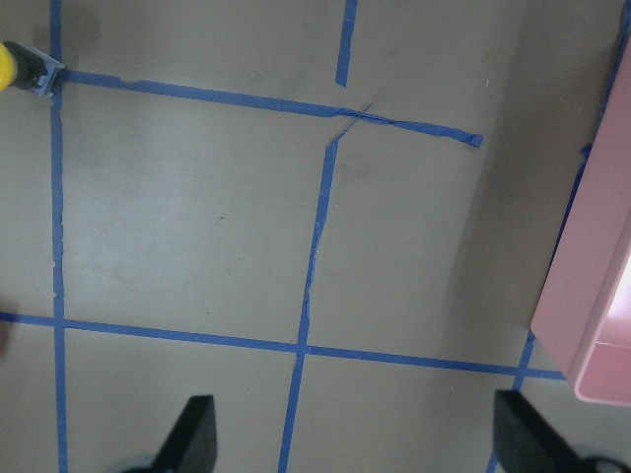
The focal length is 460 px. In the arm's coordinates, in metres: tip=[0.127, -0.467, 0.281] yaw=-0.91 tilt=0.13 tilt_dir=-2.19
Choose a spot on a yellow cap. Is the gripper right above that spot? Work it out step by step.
Yellow cap: at (7, 63)
Spot straight below the gripper: (321, 232)
Offset right in the image ≈ -0.220 m
Offset up in the image ≈ 0.147 m
Image right, in the arm's axes = (cos(yaw), sin(yaw)) = (cos(-0.91), sin(-0.91)) = (0.614, -0.790)
Image up, in the arm's axes = (-sin(yaw), cos(yaw)) = (0.790, 0.614)
Move = offset right * image right + offset up * image up = -0.220 * (0.614, -0.790) + 0.147 * (0.790, 0.614) = (-0.019, 0.264) m
Goal = tip + move = (0.127, -0.467) + (-0.019, 0.264) = (0.108, -0.203) m
Distance to move = sqrt((-0.019)^2 + 0.264^2) = 0.265 m
Lined up (within 0.02 m)? 0.265 >= 0.02, so no
